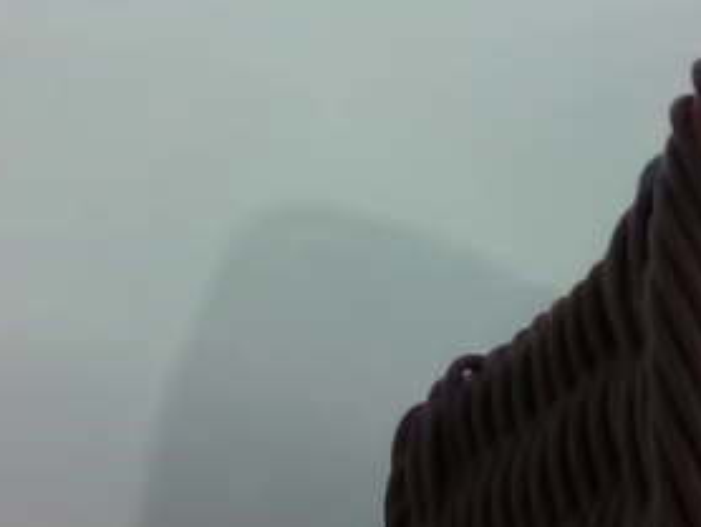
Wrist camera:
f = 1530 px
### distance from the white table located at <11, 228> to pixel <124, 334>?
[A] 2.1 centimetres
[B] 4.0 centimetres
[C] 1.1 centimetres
[B] 4.0 centimetres

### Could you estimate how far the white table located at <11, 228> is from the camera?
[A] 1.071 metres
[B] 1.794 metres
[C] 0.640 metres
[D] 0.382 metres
[D] 0.382 metres

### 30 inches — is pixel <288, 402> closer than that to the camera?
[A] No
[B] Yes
[B] Yes

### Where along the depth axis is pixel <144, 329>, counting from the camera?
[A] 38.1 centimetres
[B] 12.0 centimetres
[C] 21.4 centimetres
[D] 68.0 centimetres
[A] 38.1 centimetres

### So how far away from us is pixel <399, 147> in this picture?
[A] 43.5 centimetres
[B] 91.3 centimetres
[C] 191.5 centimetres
[A] 43.5 centimetres

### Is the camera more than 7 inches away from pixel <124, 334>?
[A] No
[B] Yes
[B] Yes

